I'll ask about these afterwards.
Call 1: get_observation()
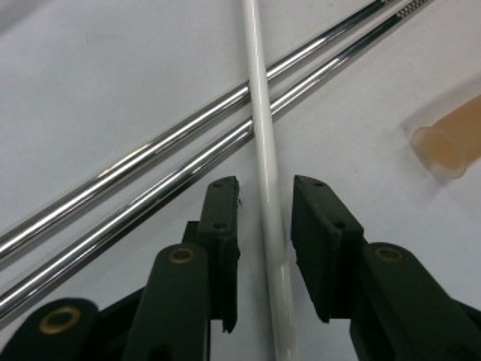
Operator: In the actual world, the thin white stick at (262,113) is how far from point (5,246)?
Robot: Roughly 99mm
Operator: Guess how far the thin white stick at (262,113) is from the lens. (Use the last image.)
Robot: Roughly 118mm
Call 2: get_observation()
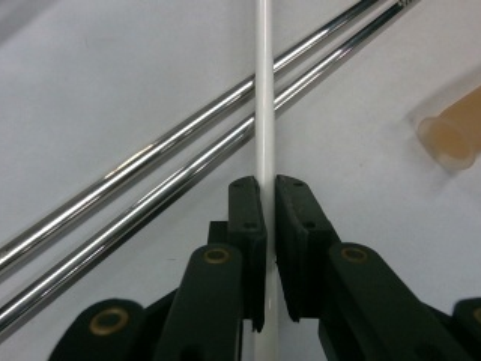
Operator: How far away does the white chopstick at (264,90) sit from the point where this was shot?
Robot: Roughly 110mm
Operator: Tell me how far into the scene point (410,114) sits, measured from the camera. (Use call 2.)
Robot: Roughly 122mm
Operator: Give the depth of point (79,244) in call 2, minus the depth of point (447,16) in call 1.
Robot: -20mm
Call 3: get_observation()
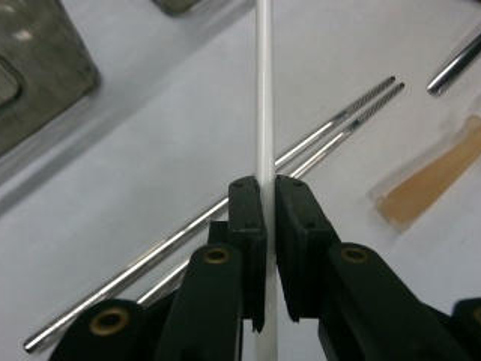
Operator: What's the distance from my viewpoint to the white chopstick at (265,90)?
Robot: Roughly 97mm
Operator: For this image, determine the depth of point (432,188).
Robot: Roughly 169mm
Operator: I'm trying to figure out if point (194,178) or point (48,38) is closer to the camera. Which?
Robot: Point (48,38)
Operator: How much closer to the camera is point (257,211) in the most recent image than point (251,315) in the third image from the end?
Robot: 30mm
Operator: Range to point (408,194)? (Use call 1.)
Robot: Roughly 121mm
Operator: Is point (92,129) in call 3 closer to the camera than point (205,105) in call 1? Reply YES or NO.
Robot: NO
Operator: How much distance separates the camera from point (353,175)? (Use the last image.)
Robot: Roughly 183mm
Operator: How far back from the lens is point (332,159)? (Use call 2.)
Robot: Roughly 119mm
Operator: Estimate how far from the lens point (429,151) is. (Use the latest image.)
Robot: Roughly 191mm
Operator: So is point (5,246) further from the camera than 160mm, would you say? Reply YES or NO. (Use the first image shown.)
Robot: NO
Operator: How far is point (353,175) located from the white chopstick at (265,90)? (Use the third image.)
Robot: Roughly 106mm
